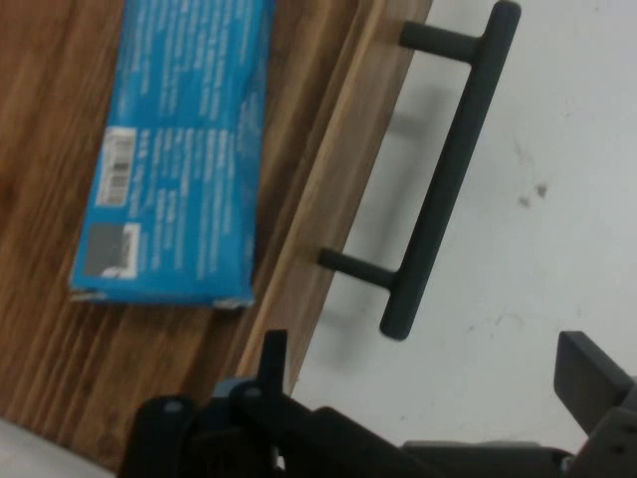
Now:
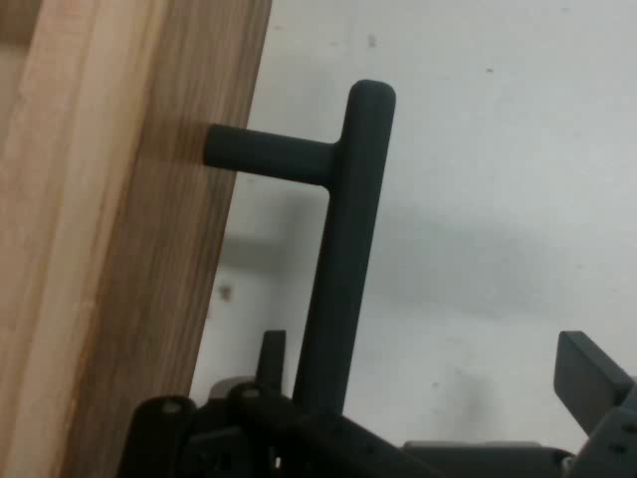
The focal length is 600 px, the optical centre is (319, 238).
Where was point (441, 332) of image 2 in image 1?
out of view
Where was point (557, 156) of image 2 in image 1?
out of view
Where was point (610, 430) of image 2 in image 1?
on the gripper
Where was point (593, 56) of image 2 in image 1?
out of view
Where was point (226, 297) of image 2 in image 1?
[540, 193]
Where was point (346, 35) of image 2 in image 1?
out of view
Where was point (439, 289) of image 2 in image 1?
out of view
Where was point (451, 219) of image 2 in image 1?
out of view
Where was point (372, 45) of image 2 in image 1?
out of view
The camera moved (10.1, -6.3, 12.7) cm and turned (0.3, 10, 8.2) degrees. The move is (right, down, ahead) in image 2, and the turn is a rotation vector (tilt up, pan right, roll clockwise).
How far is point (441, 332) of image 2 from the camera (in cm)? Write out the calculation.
Match in image 1: out of view, so can't triangulate
Depth: about 24.6 cm
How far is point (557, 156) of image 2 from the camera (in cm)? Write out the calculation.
Match in image 1: out of view, so can't triangulate
Depth: about 25.6 cm
